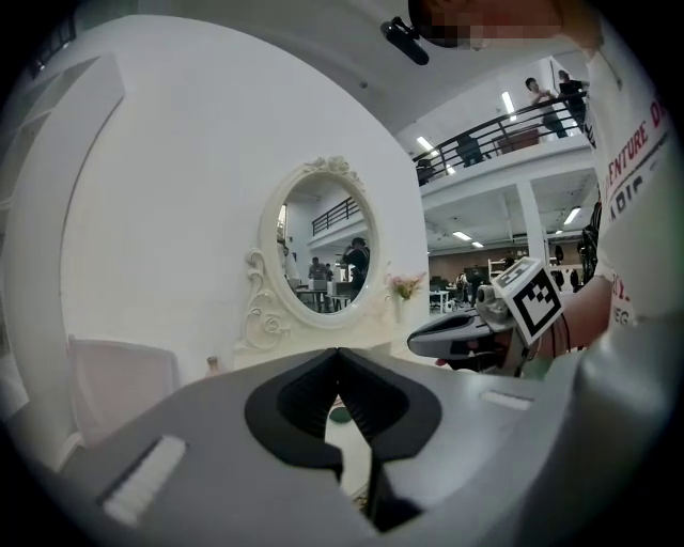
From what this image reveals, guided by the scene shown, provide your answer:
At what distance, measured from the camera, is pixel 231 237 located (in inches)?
18.12

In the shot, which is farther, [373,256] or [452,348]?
[373,256]

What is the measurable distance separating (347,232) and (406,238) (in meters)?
0.415

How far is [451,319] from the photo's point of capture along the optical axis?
0.208m

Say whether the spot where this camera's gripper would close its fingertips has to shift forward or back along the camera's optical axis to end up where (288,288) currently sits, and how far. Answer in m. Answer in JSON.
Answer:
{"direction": "forward", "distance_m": 0.390}

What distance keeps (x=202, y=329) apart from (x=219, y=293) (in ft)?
0.415

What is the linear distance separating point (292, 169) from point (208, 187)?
0.324 metres

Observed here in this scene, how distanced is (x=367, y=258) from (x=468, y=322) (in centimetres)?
62.5

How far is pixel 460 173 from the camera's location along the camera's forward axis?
229.2cm

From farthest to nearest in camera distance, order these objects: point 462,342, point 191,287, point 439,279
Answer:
point 439,279 → point 191,287 → point 462,342

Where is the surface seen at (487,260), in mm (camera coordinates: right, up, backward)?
(4850, 339, -4165)

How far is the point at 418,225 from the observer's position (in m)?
1.034

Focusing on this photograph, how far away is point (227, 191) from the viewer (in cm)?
45.2

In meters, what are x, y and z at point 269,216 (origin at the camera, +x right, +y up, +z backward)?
(-0.222, 0.175, -0.482)

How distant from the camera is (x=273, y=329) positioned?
1.512 feet

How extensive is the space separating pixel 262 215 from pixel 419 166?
12.743 ft

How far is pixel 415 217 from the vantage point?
102.1cm

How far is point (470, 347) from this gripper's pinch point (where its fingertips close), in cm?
14.8

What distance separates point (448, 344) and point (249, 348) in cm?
50.5

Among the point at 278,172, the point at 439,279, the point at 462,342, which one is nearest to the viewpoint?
the point at 462,342

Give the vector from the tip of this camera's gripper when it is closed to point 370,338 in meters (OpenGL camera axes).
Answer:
(0.132, -0.250, -0.574)

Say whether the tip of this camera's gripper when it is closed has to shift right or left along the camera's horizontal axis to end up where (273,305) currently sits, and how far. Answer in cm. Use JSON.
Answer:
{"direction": "left", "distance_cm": 21.5}

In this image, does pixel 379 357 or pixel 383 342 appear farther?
pixel 383 342

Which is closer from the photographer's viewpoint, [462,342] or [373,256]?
[462,342]

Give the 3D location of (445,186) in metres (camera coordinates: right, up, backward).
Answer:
(2.019, 1.605, -2.548)

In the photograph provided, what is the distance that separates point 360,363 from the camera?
0.075m

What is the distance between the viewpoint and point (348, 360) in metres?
0.083
